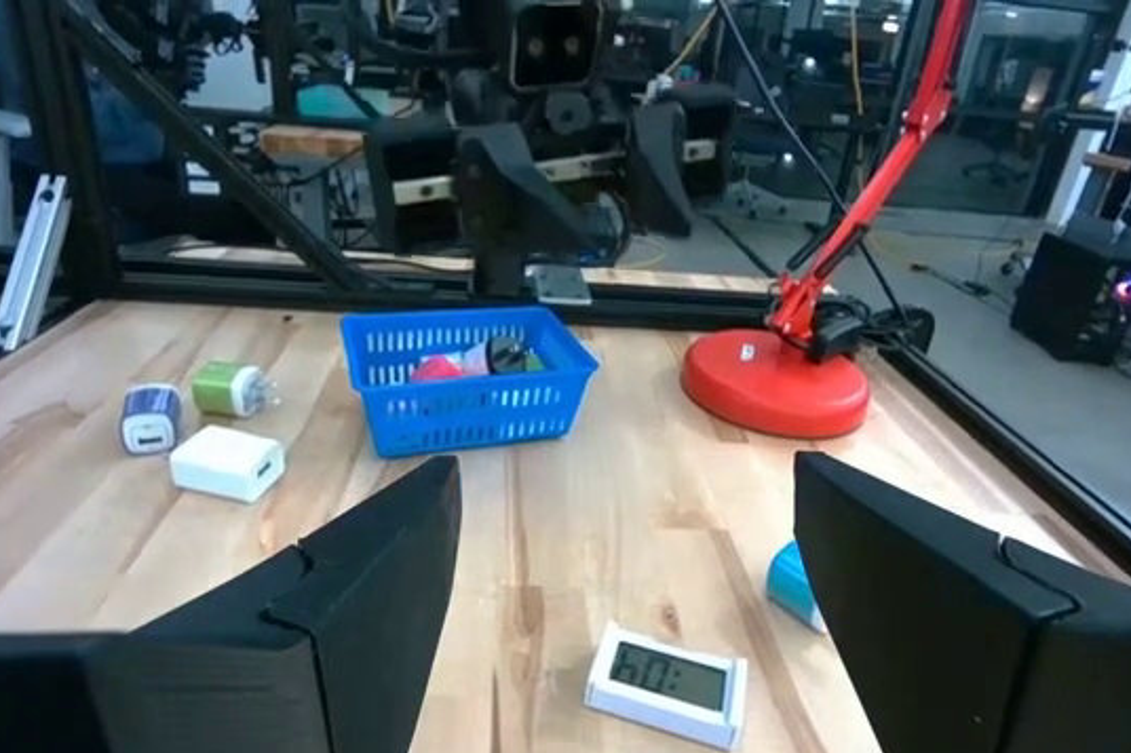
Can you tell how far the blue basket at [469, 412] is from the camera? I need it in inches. About 16.7 inches.
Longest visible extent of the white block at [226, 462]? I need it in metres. About 0.057 metres.
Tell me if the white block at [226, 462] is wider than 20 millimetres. Yep.
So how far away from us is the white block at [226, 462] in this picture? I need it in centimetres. About 37.5 centimetres.
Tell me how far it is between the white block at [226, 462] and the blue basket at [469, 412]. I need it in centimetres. About 13.8 centimetres.
